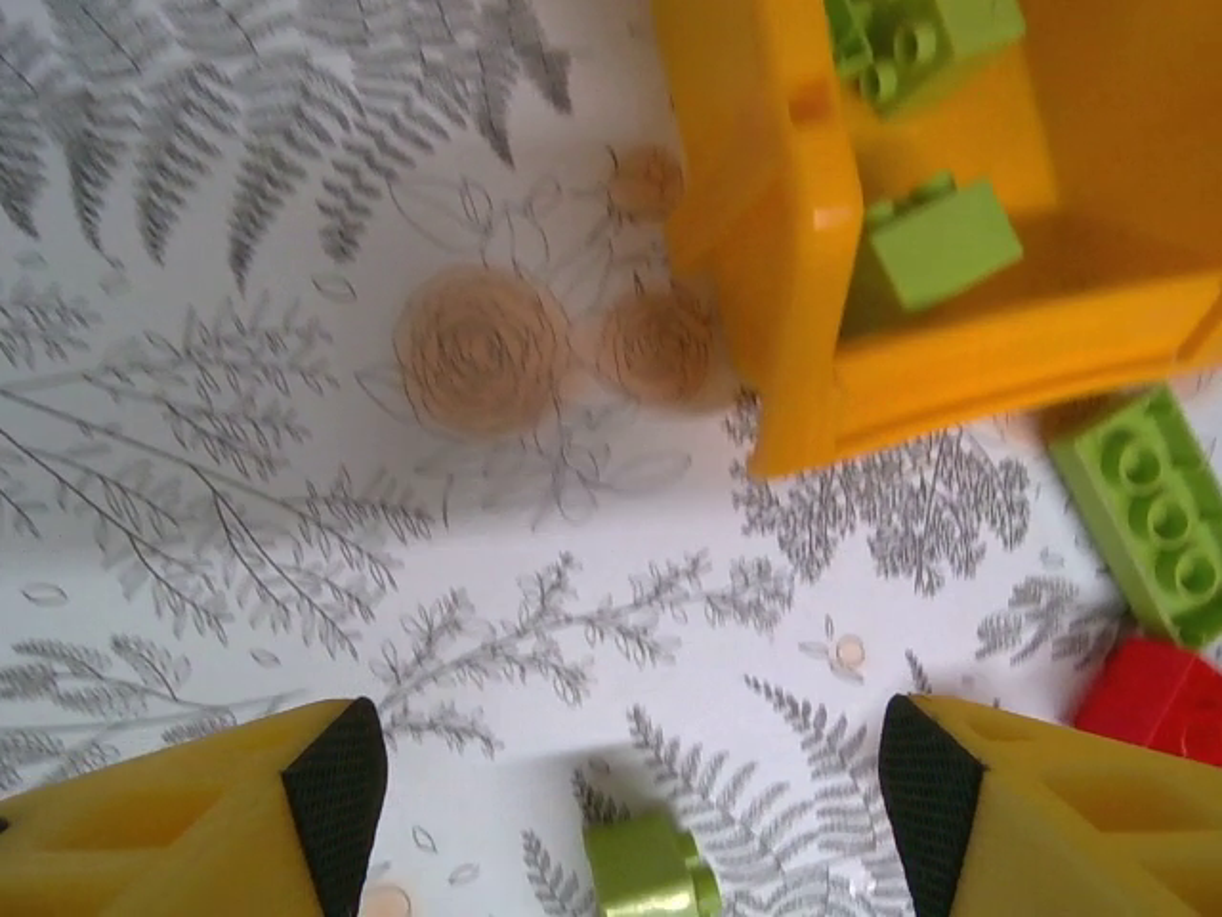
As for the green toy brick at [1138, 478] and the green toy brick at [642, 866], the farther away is the green toy brick at [1138, 478].
